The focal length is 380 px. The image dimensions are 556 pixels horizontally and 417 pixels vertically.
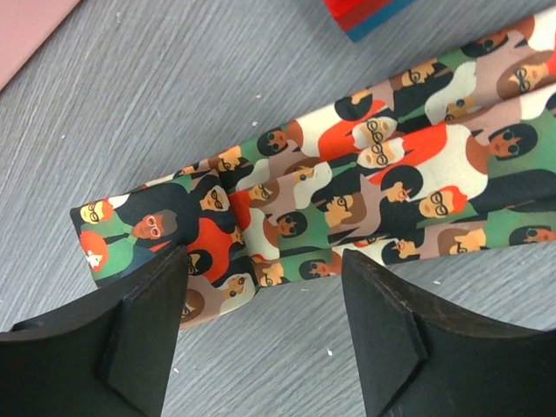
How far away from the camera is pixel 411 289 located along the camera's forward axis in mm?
99

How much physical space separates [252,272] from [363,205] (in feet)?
0.180

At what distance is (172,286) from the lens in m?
0.127

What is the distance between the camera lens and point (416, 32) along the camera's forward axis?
137mm

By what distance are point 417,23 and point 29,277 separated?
10.37 inches

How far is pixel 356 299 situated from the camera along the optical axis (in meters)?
0.125

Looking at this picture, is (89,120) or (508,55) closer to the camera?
(508,55)

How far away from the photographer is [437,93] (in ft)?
0.440

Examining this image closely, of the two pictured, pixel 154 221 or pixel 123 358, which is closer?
pixel 123 358

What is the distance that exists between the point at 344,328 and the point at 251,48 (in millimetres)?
130

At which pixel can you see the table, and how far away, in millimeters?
[118,112], 189 millimeters

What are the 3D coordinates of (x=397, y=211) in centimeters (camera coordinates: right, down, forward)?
(4.4, 0.1, 14.0)

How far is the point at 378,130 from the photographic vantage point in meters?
0.144

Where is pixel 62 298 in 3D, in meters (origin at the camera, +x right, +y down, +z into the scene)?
(-0.137, 0.057, 0.236)

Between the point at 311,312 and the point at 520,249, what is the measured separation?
0.089 meters

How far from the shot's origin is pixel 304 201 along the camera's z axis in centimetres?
15.2

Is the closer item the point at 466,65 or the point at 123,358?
the point at 123,358

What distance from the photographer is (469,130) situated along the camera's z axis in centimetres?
12.8
